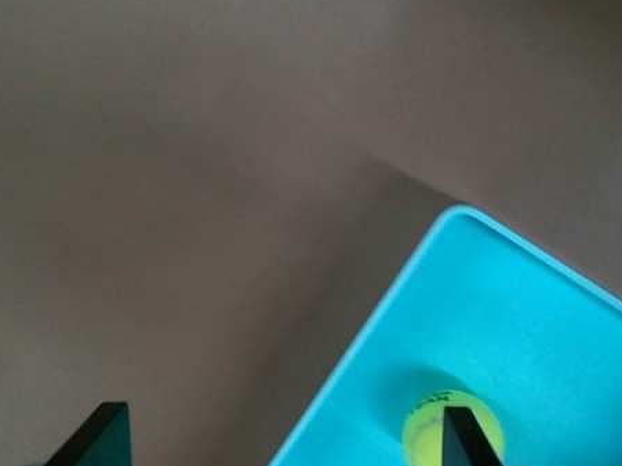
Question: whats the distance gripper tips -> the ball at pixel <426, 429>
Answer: 190 mm

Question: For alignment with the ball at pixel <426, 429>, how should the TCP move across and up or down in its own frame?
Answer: 74 mm right, 85 mm down

